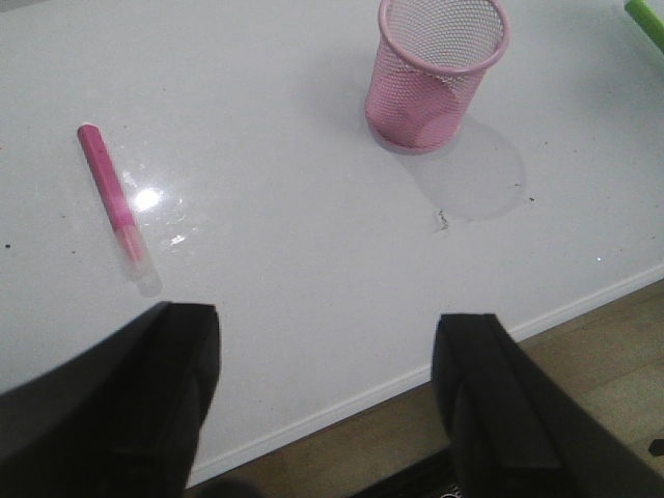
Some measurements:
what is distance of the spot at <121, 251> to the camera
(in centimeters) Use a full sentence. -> From the viewpoint of this photo, the spot at <121, 251> is 36.2 centimeters away.
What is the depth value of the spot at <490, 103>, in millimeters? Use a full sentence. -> The camera sees the spot at <490, 103> at a depth of 441 millimeters.
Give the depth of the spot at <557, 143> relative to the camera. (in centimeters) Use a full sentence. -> The spot at <557, 143> sits 42.8 centimeters from the camera.
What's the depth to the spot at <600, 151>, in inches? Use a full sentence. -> The distance from the camera to the spot at <600, 151> is 16.8 inches.
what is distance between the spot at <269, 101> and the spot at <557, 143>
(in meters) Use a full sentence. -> The spot at <269, 101> and the spot at <557, 143> sit about 0.244 meters from each other.
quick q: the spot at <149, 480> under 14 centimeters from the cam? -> Yes
